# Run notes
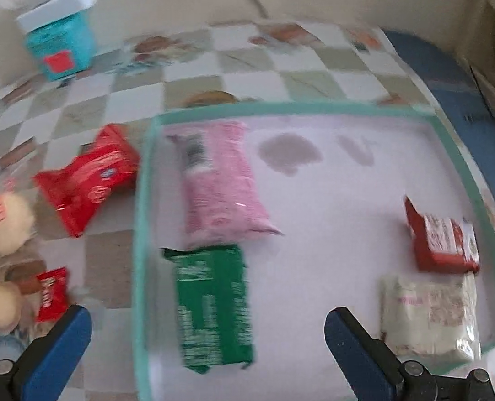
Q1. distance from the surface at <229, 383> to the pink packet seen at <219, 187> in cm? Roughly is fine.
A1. 13 cm

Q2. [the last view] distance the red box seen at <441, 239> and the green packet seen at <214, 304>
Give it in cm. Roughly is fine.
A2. 17 cm

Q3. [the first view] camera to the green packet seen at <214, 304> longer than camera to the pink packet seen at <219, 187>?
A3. No

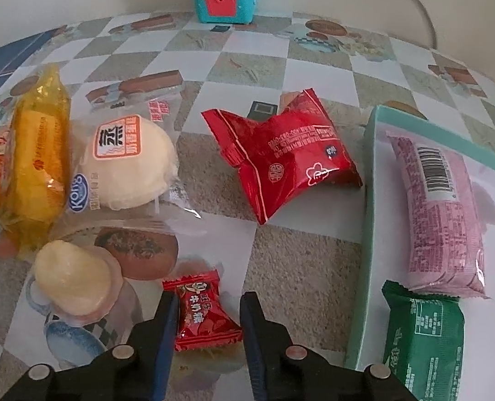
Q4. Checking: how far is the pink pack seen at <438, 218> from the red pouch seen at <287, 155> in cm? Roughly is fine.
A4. 9 cm

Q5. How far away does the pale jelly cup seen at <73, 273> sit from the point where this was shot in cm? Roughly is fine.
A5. 11 cm

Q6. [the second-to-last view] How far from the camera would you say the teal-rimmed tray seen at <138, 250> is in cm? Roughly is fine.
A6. 16 cm

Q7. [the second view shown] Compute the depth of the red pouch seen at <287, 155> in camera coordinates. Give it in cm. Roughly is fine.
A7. 14 cm

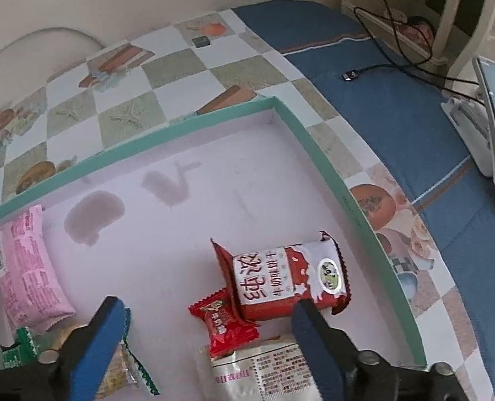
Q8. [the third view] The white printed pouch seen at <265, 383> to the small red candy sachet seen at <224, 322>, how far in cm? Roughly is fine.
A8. 4 cm

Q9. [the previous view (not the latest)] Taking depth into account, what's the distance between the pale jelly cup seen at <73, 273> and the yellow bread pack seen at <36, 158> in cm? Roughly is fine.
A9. 7 cm

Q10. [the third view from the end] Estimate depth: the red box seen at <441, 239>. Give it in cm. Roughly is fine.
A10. 18 cm

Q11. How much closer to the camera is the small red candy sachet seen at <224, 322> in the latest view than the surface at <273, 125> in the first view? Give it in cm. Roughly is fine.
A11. 10 cm

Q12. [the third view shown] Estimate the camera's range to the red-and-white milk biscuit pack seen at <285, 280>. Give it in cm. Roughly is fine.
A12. 16 cm

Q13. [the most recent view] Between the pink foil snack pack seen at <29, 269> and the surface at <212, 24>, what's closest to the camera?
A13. The pink foil snack pack seen at <29, 269>

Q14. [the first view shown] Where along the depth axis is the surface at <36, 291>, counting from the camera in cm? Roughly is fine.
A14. 17 cm

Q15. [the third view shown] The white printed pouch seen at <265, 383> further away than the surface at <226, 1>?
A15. No

